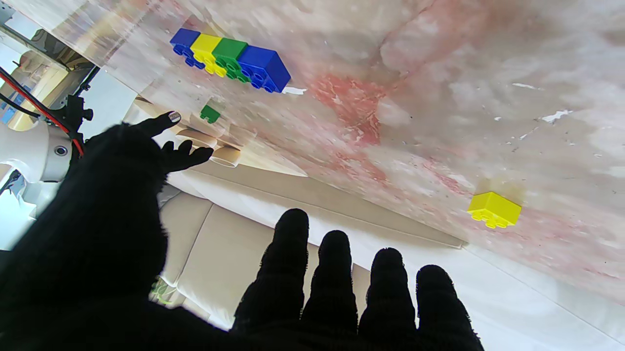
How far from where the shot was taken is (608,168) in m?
0.15

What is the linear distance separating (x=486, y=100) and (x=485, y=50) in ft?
0.12

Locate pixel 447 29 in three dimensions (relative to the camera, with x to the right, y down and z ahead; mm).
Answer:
(63, -72, 127)

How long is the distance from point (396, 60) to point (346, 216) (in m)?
0.41

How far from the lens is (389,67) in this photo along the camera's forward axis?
0.554ft

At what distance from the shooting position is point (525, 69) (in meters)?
0.12

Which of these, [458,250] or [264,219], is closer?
[458,250]

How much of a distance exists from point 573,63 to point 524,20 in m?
0.03

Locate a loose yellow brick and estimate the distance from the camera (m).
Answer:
(495, 209), 0.247 m

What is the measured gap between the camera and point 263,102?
322 millimetres

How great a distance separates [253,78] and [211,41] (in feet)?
0.18

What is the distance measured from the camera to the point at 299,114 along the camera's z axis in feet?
1.00

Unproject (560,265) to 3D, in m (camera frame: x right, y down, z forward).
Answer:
(0.307, 0.108, 0.330)

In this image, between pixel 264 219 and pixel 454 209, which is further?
pixel 264 219

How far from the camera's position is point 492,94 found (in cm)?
14.8

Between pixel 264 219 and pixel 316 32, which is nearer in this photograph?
pixel 316 32

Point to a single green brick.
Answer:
(210, 113)

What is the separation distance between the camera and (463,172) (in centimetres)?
24.3

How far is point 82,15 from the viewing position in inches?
13.89
